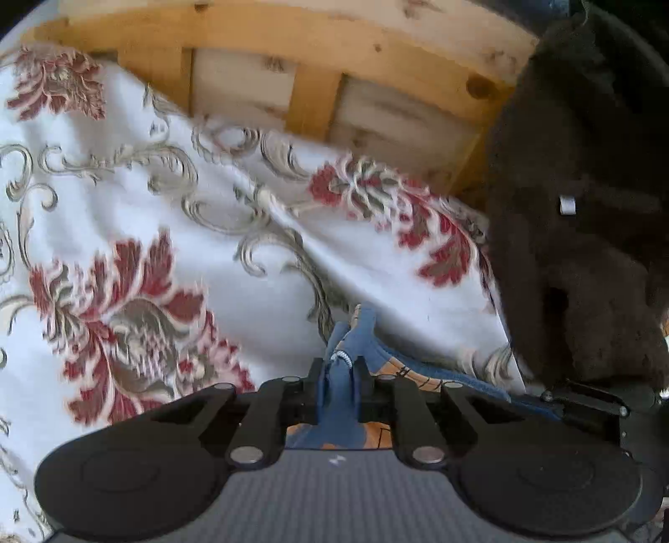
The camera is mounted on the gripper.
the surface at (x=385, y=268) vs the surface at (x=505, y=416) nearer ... surface at (x=505, y=416)
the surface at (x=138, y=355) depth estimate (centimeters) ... 17.3
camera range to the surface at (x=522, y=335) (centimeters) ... 18.2
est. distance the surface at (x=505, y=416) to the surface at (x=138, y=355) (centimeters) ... 20.7
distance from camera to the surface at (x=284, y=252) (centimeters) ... 18.6
